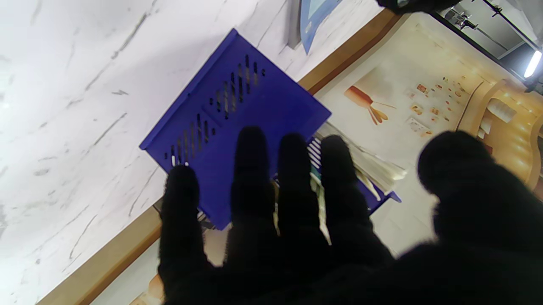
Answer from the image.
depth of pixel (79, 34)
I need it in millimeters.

Approximately 135 millimeters.

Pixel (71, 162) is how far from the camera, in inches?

Estimated at 8.2 inches.

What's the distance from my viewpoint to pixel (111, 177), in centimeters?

28.6 centimeters.

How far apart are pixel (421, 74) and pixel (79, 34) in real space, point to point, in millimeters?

Estimated: 718 millimeters.

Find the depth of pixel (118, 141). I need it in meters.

About 0.242 meters from the camera.

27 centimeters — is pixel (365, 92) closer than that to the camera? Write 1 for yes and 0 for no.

0

